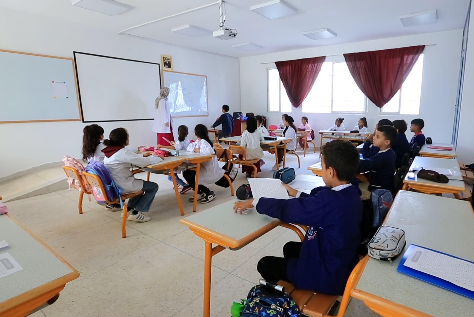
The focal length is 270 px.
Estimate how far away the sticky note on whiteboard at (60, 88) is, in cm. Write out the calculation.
Opposite edges: (60, 81), (60, 98)
Physical size ≈ 30.8 cm
Apparent size = 98 − 81 = 17 px
Depth = focal length × physical size / apparent size = 270 × 30.8 / 17 = 489.2 cm
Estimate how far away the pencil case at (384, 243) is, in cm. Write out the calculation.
Opposite edges: (368, 243), (405, 243)
Physical size ≈ 14.0 cm
Apparent size = 405 − 368 = 37 px
Depth = focal length × physical size / apparent size = 270 × 14.0 / 37 = 102.2 cm
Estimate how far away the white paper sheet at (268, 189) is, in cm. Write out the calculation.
Opposite edges: (247, 179), (289, 197)
Physical size ≈ 24.9 cm
Apparent size = √((289 − 247)² + (197 − 179)²) = 46 px
Depth = focal length × physical size / apparent size = 270 × 24.9 / 46 = 146.2 cm
